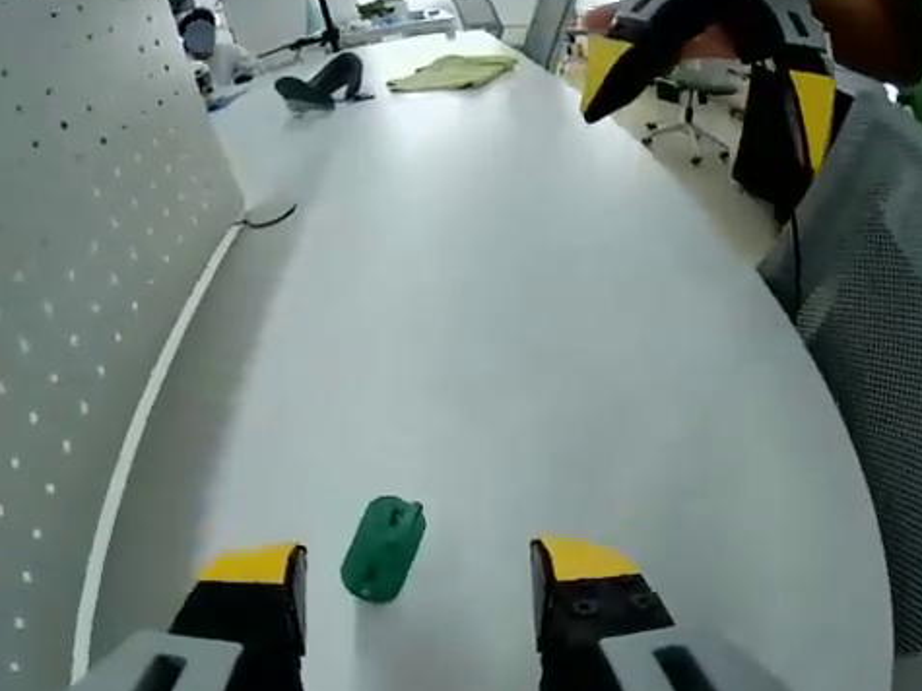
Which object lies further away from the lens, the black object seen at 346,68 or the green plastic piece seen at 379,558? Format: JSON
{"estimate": "black object"}
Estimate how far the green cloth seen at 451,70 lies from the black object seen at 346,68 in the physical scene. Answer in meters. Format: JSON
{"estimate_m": 0.200}
